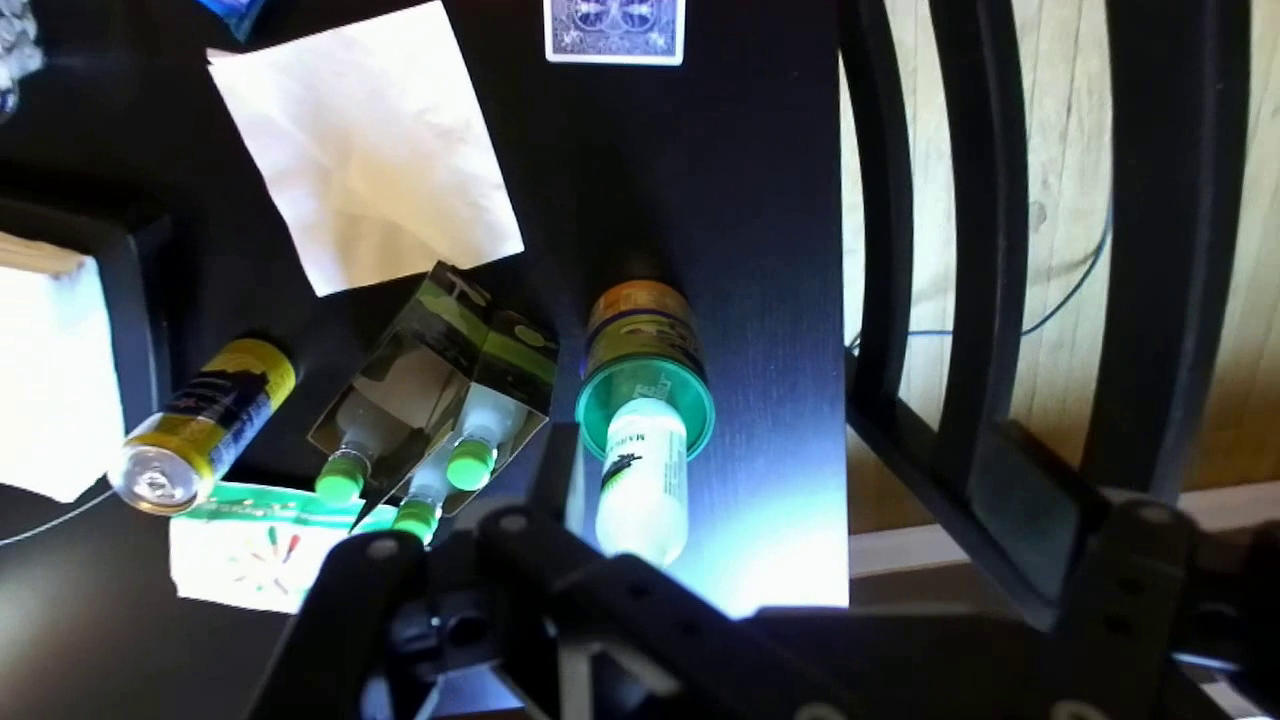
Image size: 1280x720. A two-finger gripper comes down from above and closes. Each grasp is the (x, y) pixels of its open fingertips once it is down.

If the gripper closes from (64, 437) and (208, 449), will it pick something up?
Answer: No

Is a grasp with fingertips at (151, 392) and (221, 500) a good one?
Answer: Yes

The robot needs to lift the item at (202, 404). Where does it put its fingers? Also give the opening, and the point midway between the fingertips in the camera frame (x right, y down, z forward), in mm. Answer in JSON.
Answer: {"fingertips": [[126, 414], [237, 484]], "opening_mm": 78, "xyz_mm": [-299, 56, 477]}

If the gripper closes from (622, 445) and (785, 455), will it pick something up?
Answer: No

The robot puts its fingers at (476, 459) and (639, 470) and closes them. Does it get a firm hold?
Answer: No

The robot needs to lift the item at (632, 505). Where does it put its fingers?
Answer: [[578, 482], [713, 521]]

